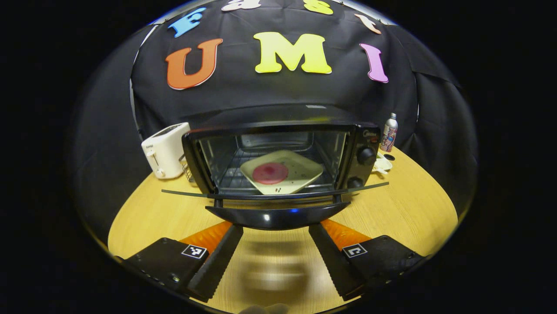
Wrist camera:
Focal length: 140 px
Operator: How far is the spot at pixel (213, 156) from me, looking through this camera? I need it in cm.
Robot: I'd say 25 centimetres.
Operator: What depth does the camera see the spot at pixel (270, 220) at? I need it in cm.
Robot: Depth: 10 centimetres.
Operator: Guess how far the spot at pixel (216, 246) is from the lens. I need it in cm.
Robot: That's 8 centimetres.
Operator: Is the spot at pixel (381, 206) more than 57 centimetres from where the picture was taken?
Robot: Nope.
